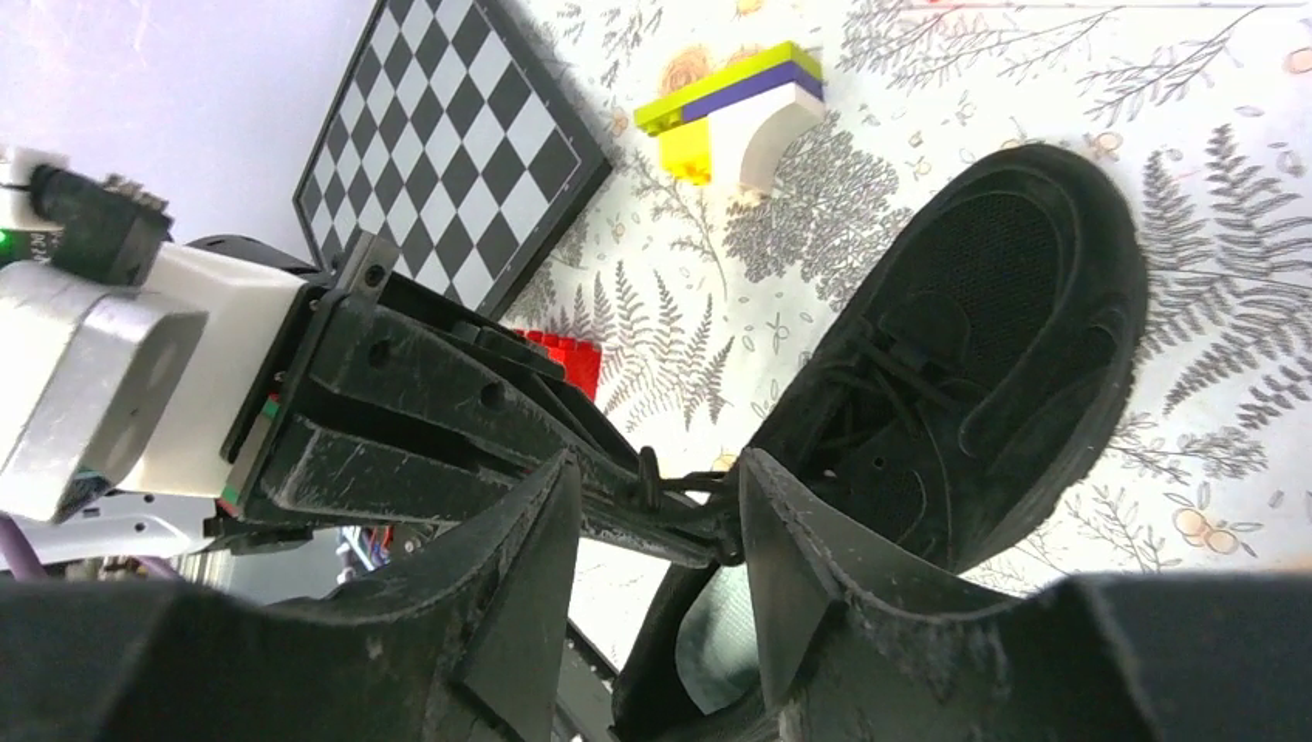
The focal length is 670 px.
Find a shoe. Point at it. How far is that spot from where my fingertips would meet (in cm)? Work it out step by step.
Where the fingertips would meet: pixel (658, 461), depth ≈ 14.9 cm
Shoe: pixel (949, 408), depth ≈ 22.0 cm
Forward = object depth - fingertip depth = 22.0 - 14.9 = 7.1 cm
Right of the fingertips ≈ 9.5 cm
Down from the fingertips ≈ -0.8 cm
Straight-line distance = √(forward² + right² + down²) = √(7.1² + 9.5² + (-0.8)²) = 11.9 cm
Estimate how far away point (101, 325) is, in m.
0.114
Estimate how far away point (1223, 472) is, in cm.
23.3
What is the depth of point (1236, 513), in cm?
23.0
